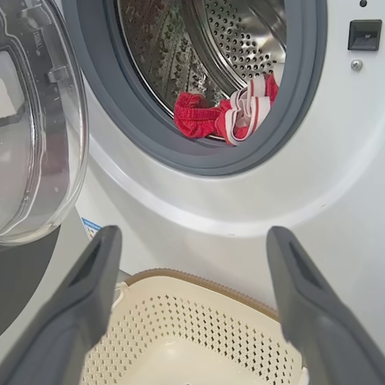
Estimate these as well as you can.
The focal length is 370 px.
the spot at pixel column 296, row 183 range from camera - 36.6 centimetres.
camera distance the spot at pixel column 219, row 7 minus the spot at pixel column 102, row 96 - 13.0 centimetres.
closer to camera (the spot at pixel column 160, row 9 vs the spot at pixel column 92, row 31) - The spot at pixel column 92, row 31.
3D dist the spot at pixel column 92, row 31 to the spot at pixel column 160, row 9 - 17.0 centimetres.
depth at the spot at pixel column 272, row 377 - 48.8 centimetres.
line length the spot at pixel column 102, row 96 to the spot at pixel column 296, row 183 - 27.5 centimetres.
the spot at pixel column 126, row 194 z-depth - 53.6 centimetres.
the spot at pixel column 272, row 377 → the spot at pixel column 219, row 7 length - 57.1 centimetres.
